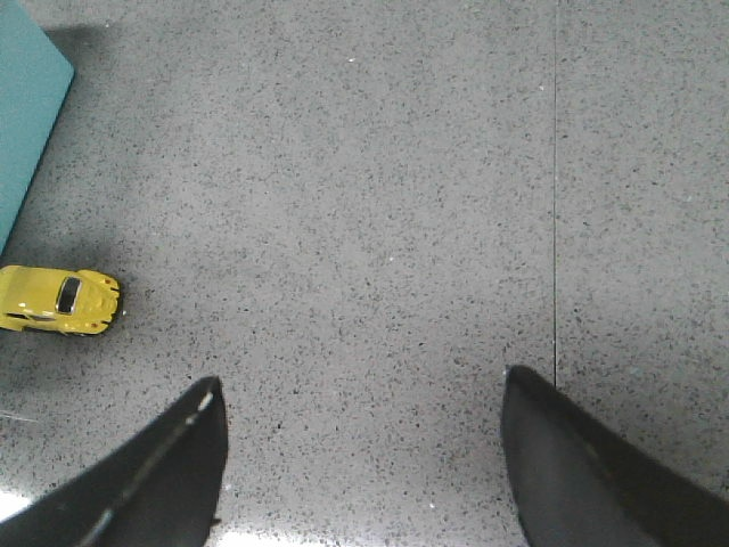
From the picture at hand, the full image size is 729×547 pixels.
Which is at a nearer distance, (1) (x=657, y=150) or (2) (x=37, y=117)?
(1) (x=657, y=150)

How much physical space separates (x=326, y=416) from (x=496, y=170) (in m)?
0.200

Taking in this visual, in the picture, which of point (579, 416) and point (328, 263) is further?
point (328, 263)

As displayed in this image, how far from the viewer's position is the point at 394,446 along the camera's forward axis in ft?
1.103

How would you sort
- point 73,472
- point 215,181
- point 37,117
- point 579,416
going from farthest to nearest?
point 37,117
point 215,181
point 73,472
point 579,416

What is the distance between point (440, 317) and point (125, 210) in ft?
0.877

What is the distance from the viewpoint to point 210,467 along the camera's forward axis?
0.327ft

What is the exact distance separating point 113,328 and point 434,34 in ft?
1.089

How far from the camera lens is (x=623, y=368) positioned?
32.3 centimetres

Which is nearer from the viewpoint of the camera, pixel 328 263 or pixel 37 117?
pixel 328 263

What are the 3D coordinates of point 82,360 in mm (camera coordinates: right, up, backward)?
(-202, -73, -410)

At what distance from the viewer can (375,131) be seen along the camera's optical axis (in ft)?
1.390

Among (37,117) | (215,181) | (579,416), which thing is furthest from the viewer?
(37,117)

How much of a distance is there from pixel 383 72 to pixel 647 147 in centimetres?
19.9

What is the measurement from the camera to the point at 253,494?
0.346m

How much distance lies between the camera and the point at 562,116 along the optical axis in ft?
1.286

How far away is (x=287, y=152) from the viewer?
43.6 cm

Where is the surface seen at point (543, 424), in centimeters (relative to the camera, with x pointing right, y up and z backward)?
(3.0, -2.7, -9.2)

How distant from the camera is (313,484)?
0.339 m

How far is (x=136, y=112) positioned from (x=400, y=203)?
0.256 meters

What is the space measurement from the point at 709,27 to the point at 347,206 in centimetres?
27.9

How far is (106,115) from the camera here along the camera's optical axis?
19.50 inches

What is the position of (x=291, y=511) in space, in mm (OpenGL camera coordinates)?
(-42, -149, -337)
